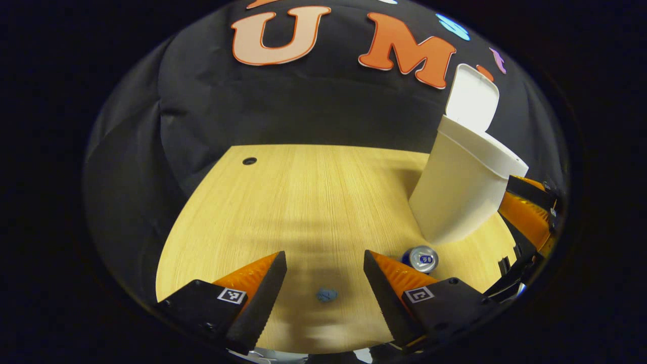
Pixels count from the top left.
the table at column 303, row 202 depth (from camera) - 31cm.
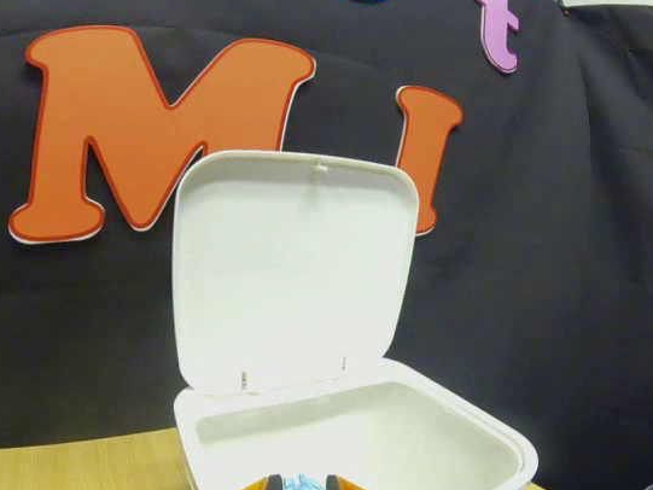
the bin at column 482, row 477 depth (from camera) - 22cm.
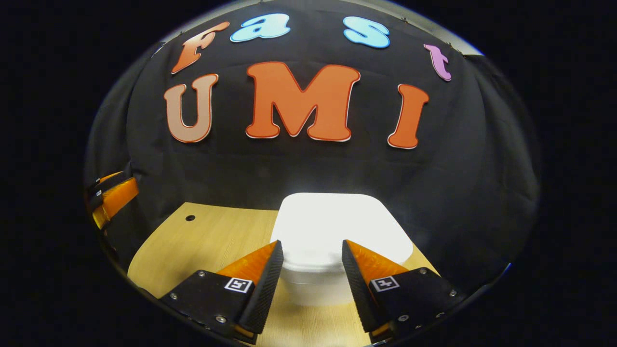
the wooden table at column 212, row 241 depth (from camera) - 45cm.
